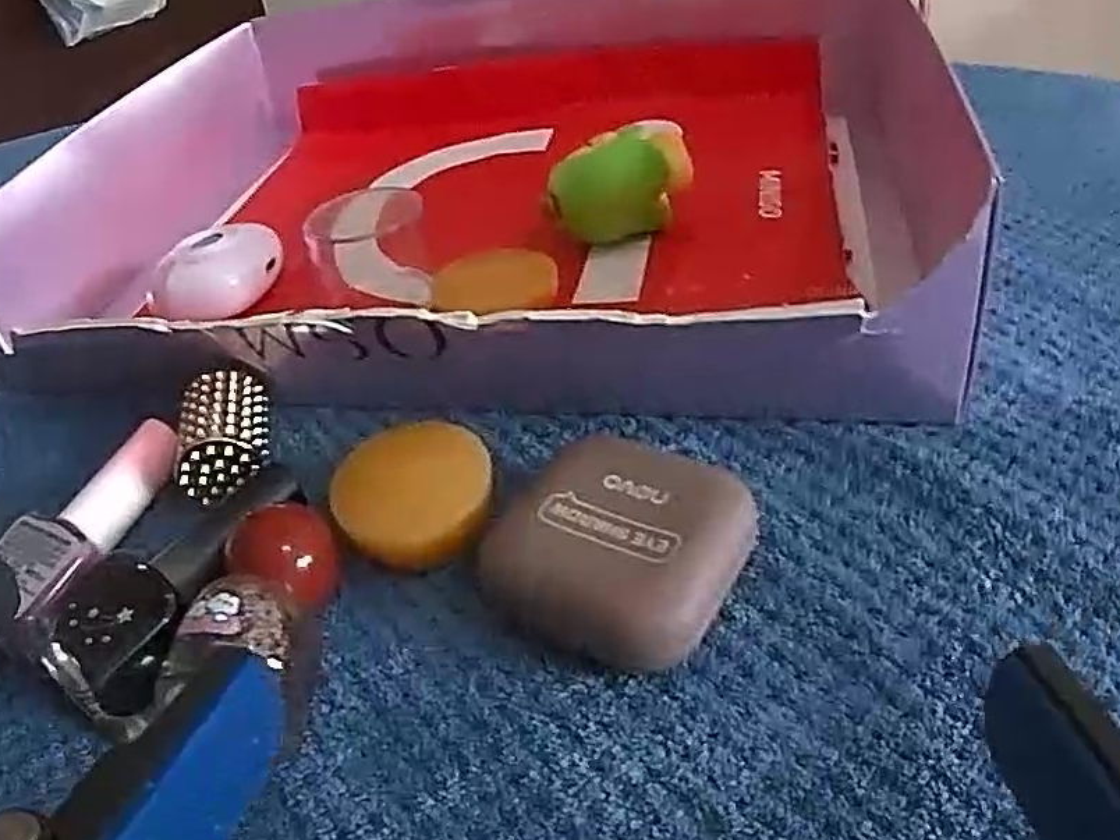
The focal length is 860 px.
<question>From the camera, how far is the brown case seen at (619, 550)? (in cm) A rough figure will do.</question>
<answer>Approx. 16 cm.</answer>
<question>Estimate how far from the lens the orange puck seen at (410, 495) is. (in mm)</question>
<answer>Approx. 180 mm.</answer>
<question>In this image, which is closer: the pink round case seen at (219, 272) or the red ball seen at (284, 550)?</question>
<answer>The red ball.</answer>
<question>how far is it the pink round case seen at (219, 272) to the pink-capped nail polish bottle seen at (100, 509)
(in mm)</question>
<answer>Approx. 97 mm.</answer>
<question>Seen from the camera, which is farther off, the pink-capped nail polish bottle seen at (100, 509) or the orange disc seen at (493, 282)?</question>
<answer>The orange disc.</answer>
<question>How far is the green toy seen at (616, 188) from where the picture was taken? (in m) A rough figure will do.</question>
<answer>Approx. 0.26 m.</answer>
